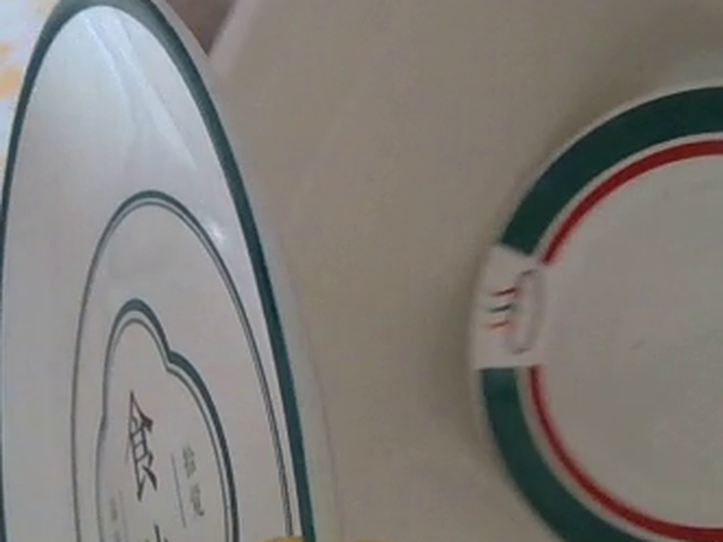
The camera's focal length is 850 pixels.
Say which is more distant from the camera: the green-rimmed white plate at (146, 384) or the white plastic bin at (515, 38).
the white plastic bin
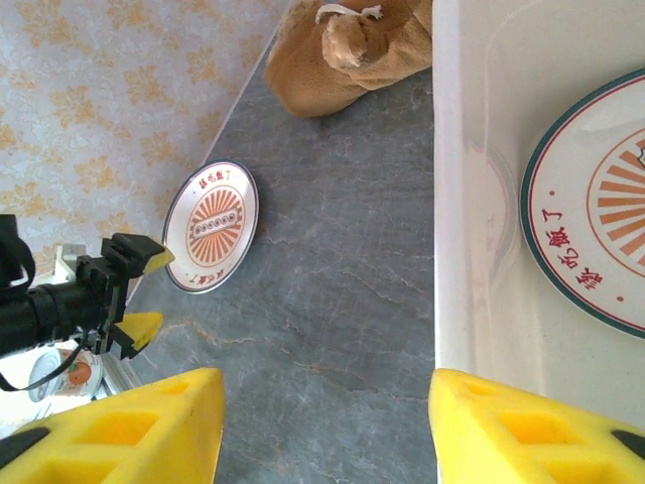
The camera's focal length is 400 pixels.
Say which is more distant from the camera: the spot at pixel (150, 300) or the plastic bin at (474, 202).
the spot at pixel (150, 300)
